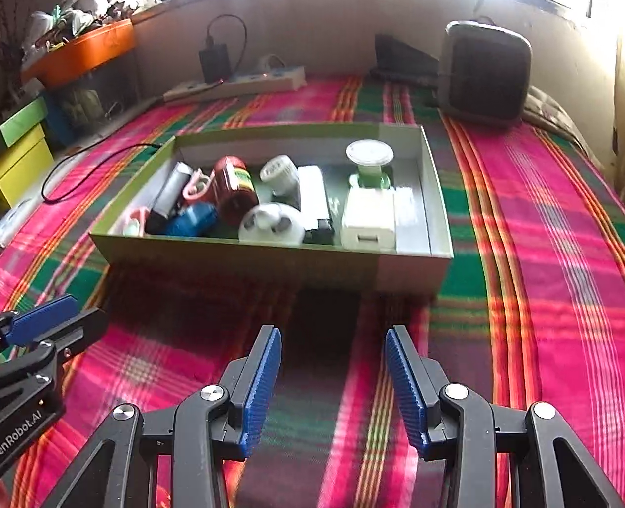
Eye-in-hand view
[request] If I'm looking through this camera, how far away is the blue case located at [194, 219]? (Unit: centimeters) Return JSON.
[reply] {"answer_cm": 20.7}
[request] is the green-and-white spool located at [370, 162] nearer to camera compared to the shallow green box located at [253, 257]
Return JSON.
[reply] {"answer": false}
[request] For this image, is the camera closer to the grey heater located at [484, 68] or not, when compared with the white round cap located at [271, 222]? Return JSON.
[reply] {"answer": false}
